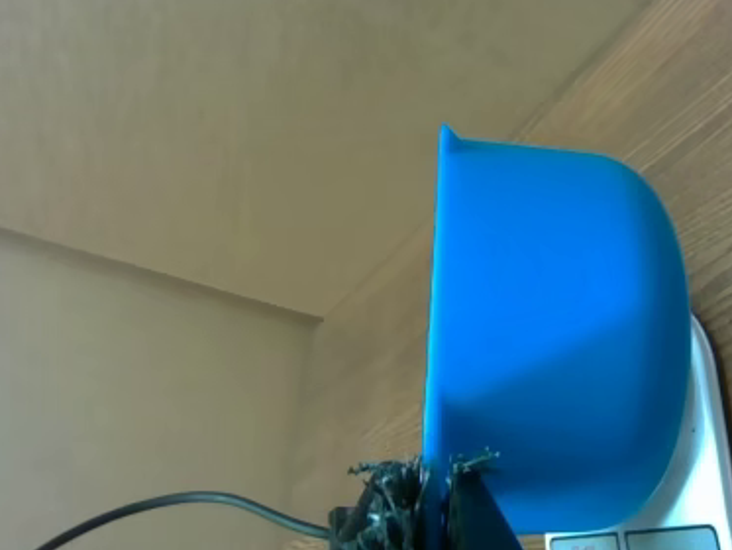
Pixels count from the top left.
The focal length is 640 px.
In the real scene, pixel column 634, row 61 and pixel column 581, row 116 are separated by seven centimetres, point to point.
Between pixel column 277, row 12 and pixel column 220, row 91, the one closer to the camera is pixel column 277, row 12.
Seen from the camera, pixel column 581, row 116 lies further off than pixel column 658, row 529 by about twenty-one centimetres.
From the lens, pixel column 103, row 57 is about sixty-five centimetres away.
From the look of it, pixel column 89, row 435 is ninety-six centimetres from the camera.
